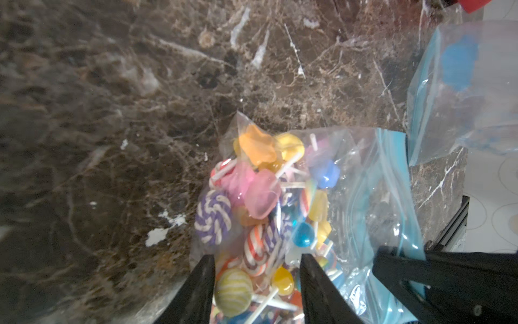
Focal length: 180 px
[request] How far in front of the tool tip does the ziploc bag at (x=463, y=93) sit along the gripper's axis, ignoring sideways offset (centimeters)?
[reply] about 14.9 cm
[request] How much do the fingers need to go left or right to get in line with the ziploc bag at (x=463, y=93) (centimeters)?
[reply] right: 23.0 cm
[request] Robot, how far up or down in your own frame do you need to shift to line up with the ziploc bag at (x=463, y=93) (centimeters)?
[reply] up: 6.1 cm
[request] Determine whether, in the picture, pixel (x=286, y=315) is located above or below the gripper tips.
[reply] below
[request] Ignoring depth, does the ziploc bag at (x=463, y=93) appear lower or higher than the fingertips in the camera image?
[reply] higher
